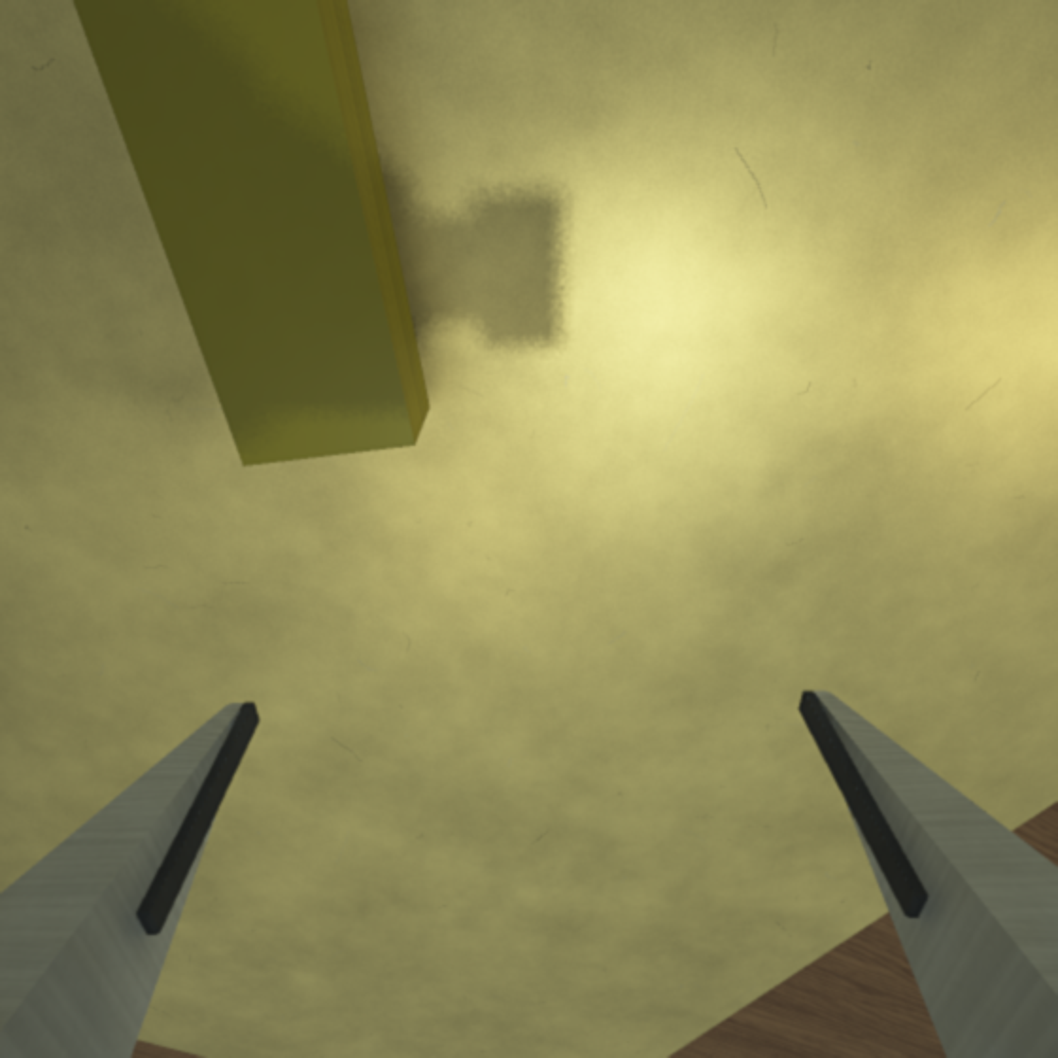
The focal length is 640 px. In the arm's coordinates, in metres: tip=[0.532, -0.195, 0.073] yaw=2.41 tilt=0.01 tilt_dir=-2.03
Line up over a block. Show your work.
Block: at (269, 214)
Spot straight below the gripper: (524, 399)
Error right in the picture ≈ -0.067 m
Error up in the picture ≈ 0.065 m
Picture right, in the arm's axes = (cos(yaw), sin(yaw)) = (cos(2.41), sin(2.41)) = (-0.744, 0.668)
Picture up, in the arm's axes = (-sin(yaw), cos(yaw)) = (-0.668, -0.744)
Move = error right × picture right + error up × picture up = -0.067 × (-0.744, 0.668) + 0.065 × (-0.668, -0.744) = (0.006, -0.093) m
New position = tip + move = (0.532, -0.195) + (0.006, -0.093) = (0.538, -0.288) m
Length of the move = √(0.006² + (-0.093)²) = 0.093 m
Already lined up (within 0.02 m)? 0.093 ≥ 0.02, so no
